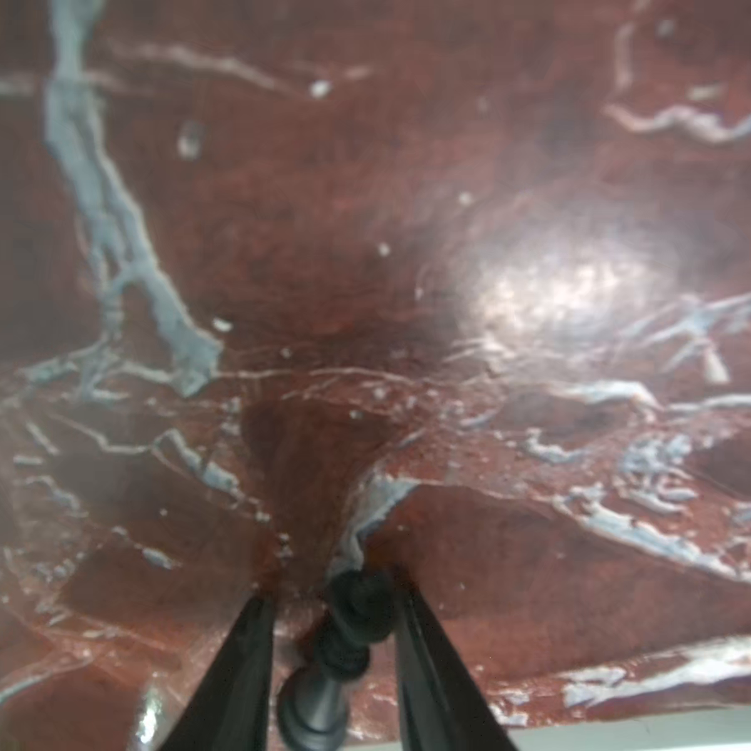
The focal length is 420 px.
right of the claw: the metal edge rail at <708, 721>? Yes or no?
yes

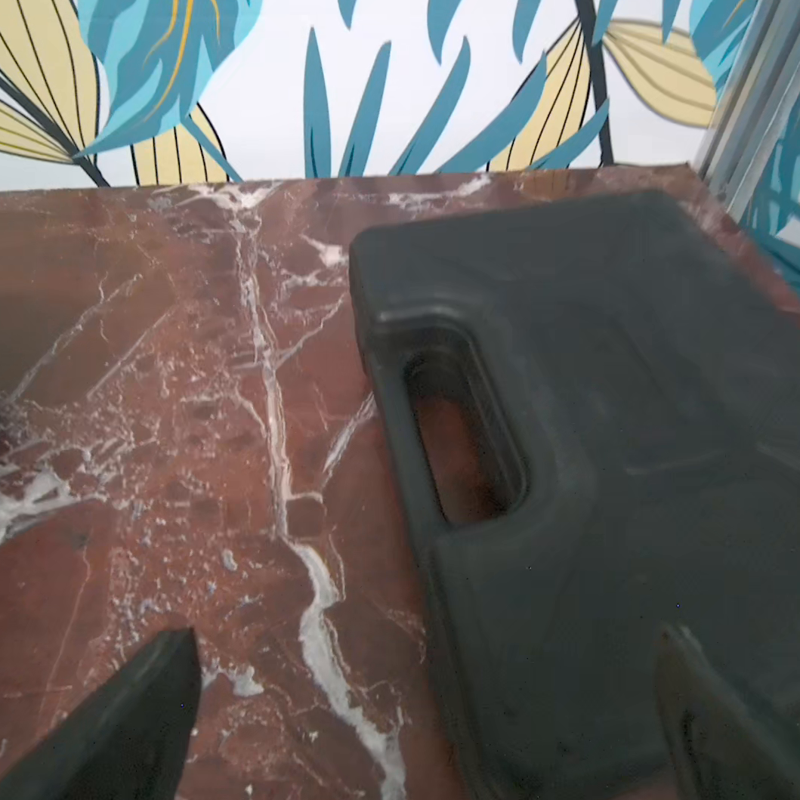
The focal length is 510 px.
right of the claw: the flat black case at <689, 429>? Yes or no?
yes

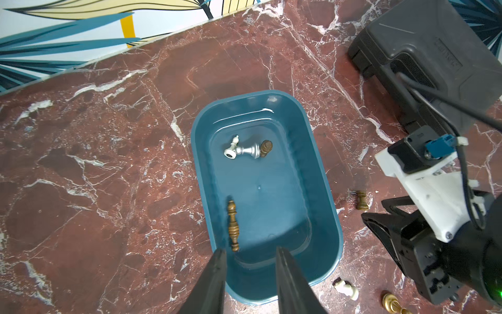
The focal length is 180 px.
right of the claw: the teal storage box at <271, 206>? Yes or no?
yes

